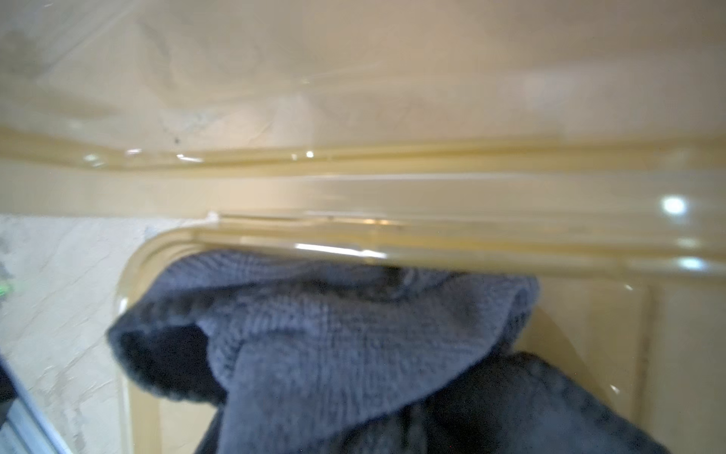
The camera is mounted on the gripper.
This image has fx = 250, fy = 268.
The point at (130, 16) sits five inches from the camera.
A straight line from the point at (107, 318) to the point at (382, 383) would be eight inches long.
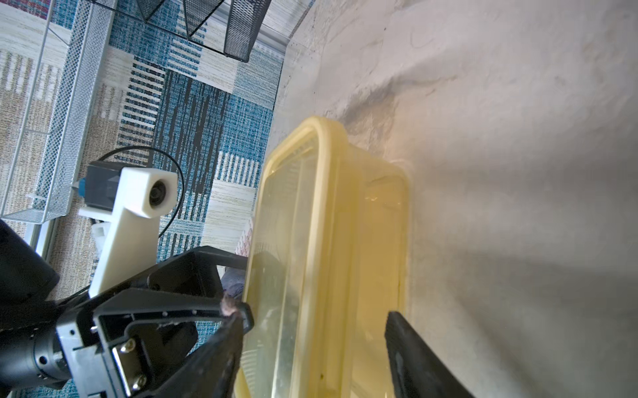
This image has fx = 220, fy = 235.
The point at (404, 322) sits three inches from the camera.
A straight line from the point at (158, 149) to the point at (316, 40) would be seventeen inches long.
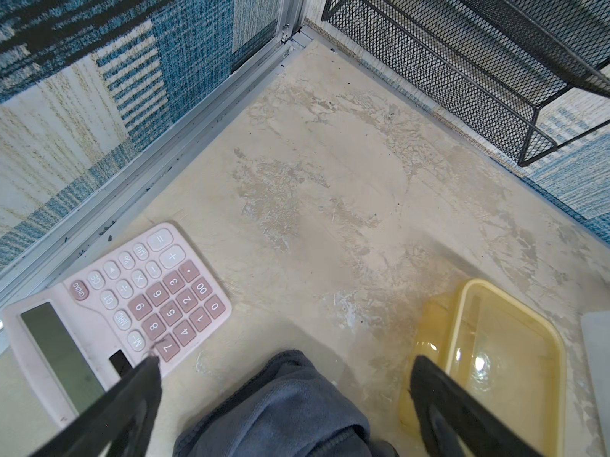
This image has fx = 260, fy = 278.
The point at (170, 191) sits eleven inches from the camera.
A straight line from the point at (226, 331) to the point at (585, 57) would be twenty-one inches long.
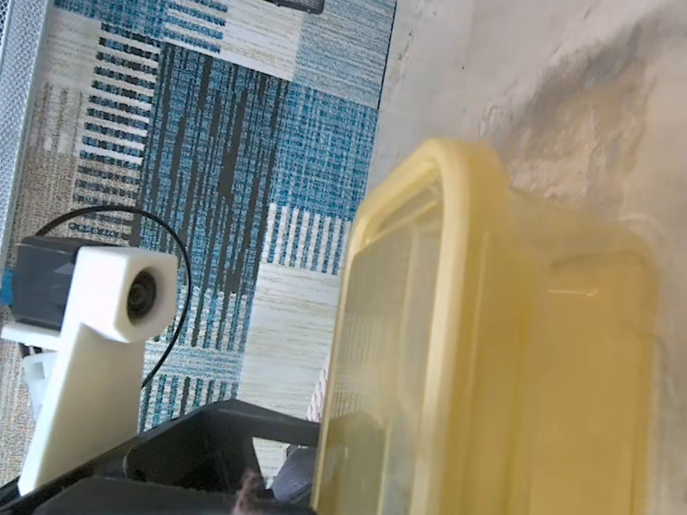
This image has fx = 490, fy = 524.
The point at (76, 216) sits twenty-four inches from the camera.
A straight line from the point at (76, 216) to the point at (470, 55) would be nineteen inches long.
